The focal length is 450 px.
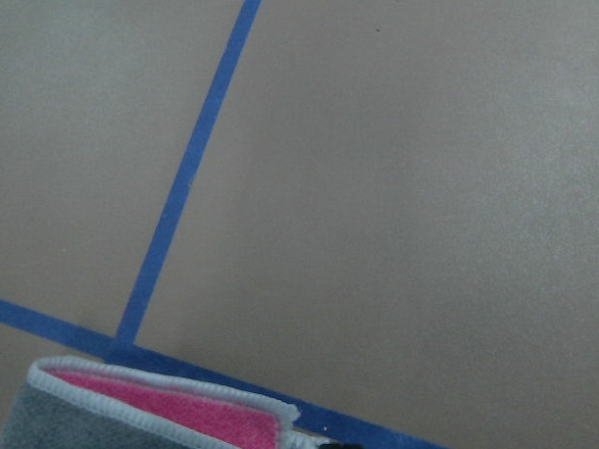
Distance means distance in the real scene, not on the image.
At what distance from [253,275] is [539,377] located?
4.73 inches

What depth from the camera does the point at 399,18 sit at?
0.764 feet

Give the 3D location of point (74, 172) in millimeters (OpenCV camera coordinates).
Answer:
(-119, -28, 239)

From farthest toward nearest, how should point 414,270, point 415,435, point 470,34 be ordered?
point 470,34
point 414,270
point 415,435

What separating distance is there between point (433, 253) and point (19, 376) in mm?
194

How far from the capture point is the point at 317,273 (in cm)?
19.7

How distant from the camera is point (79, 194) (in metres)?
0.23

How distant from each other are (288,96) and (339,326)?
0.12m

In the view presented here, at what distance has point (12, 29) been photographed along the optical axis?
0.29 metres

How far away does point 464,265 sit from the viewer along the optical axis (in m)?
0.19

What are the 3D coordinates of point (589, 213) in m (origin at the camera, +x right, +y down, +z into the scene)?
(0.118, -0.005, 0.183)

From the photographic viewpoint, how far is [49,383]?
0.565ft

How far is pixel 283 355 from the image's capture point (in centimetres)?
18.8

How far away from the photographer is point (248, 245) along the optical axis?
0.679ft

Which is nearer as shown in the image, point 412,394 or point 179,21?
point 412,394

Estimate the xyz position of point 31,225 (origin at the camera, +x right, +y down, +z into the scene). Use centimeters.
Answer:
(-13.8, 0.1, 23.3)

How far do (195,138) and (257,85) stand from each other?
0.139ft

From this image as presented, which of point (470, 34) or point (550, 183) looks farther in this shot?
point (470, 34)

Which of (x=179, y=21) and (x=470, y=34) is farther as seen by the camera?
(x=179, y=21)

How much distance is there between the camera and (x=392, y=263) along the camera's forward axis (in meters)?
0.19

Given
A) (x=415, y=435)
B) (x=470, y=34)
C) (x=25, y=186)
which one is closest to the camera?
(x=415, y=435)

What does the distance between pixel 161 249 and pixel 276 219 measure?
0.187 feet

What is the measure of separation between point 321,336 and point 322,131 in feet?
0.32
